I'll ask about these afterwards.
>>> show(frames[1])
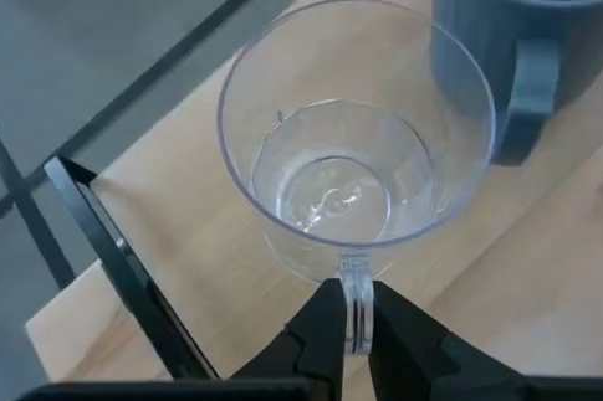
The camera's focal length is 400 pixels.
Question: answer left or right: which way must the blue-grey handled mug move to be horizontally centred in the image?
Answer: Left.

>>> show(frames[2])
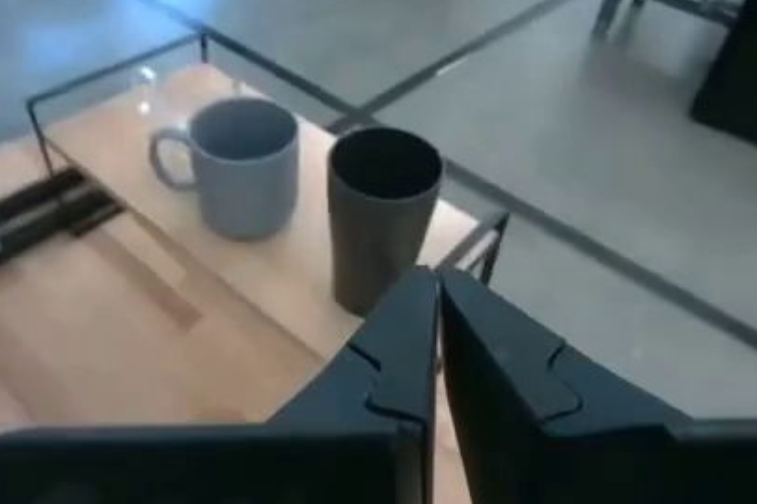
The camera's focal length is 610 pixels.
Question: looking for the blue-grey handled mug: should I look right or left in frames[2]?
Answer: Left.

